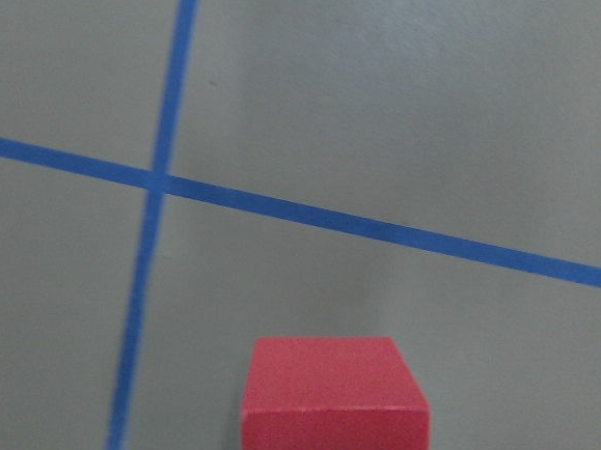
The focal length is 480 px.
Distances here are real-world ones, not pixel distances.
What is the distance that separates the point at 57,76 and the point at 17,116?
3.0 cm

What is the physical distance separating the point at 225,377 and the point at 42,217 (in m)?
0.125

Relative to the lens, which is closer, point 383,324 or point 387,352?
point 387,352

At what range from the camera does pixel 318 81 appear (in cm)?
23.3

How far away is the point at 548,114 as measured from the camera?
230mm

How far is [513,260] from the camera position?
0.236m

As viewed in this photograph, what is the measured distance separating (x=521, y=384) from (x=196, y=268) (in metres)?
0.172

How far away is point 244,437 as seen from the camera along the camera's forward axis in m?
0.120

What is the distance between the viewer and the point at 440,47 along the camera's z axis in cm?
22.9

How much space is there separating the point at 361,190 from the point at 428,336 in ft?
0.263

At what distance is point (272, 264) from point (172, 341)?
65 mm

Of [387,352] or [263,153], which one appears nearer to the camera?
[387,352]

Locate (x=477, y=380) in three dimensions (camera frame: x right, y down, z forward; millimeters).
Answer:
(88, 77, 241)

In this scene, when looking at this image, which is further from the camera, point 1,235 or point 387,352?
point 1,235

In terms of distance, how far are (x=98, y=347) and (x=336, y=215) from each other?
5.55 inches

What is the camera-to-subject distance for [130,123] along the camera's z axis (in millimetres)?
237

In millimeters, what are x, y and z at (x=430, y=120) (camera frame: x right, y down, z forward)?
(63, -50, 232)

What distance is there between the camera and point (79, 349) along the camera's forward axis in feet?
0.808

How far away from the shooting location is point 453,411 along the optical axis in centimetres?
24.3

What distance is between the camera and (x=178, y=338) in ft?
0.802

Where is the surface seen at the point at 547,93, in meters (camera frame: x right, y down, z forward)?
(0.117, -0.062, 0.229)
